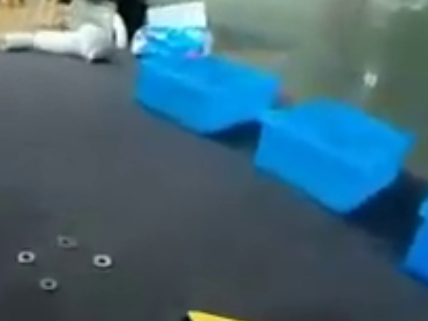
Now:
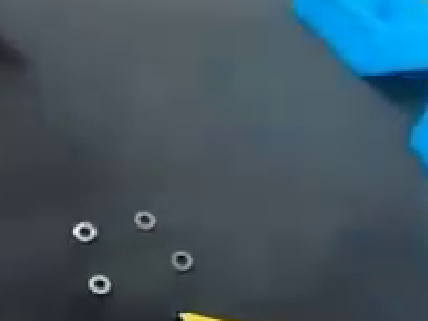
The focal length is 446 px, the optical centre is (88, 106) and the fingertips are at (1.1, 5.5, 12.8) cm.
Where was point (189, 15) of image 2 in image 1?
[59, 119]
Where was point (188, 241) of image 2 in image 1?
[105, 248]
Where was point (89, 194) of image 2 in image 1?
[23, 234]
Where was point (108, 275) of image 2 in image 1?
[53, 277]
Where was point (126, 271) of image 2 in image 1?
[65, 274]
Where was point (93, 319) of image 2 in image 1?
[53, 306]
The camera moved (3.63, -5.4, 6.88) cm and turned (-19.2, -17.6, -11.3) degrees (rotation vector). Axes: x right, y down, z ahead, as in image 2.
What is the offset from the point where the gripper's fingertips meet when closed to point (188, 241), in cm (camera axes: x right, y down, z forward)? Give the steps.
Same point in image 1: (105, 248)
Lens distortion: small
Without the rotation = (105, 248) rotated by (19.2, 17.6, 11.3) degrees = (230, 111)
Disparity in y = 111 - 241 = -130 px
Pixels from centre = 111 - 106 = 5 px
Depth = (focal length * move down - pixels from centre * move ahead) / disparity = (446 * (-5.4) - 5 * 6.88) / (-130) = (-2408.4 - 34.4) / (-130) = -2442.8 / (-130) = 18.8 cm
Right of the camera ~ 4.5 cm
Down from the camera ~ 6.0 cm
Offset = (right, down, depth) - fingertips = (4.5, 6.0, 18.8) - (1.1, 5.5, 12.8) = (3.4, 0.5, 6.0) cm
Between the fingers? no
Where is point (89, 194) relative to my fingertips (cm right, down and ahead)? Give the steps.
Same point in image 1: (23, 234)
Lens distortion: small
Without the rotation = (23, 234) rotated by (19.2, 17.6, 11.3) degrees = (153, 80)
Disparity in y = 80 - 194 = -114 px
Pixels from centre = 80 - 106 = -26 px
Depth = (focal length * move down - pixels from centre * move ahead) / disparity = (446 * (-5.4) - (-26) * 6.88) / (-114) = (-2408.4 - (-178.88)) / (-114) = -2229.52 / (-114) = 19.6 cm
Right of the camera = (x - centre x) * depth / focal length = (89 - 88) * 19.6 / 446 = 0.0 cm
Down from the camera = (y - centre y) * depth / focal length = (194 - 106) * 19.6 / 446 = 3.9 cm
Offset = (right, down, depth) - fingertips = (0.0, 3.9, 19.6) - (1.1, 5.5, 12.8) = (-1.1, -1.6, 6.8) cm
Between the fingers? no
